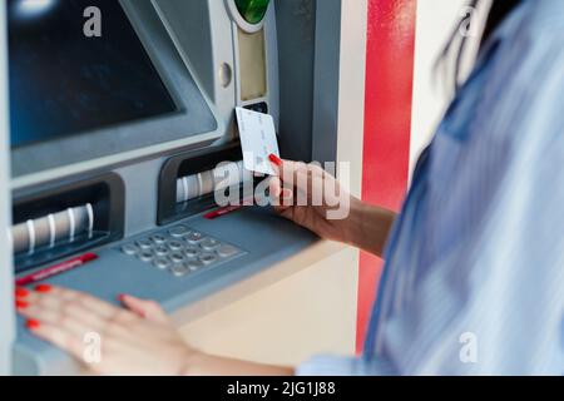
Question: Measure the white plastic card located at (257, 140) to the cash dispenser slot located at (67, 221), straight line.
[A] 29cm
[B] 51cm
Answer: A

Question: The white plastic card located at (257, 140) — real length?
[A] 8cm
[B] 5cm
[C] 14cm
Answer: A

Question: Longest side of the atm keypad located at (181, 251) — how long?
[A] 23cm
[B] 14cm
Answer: B

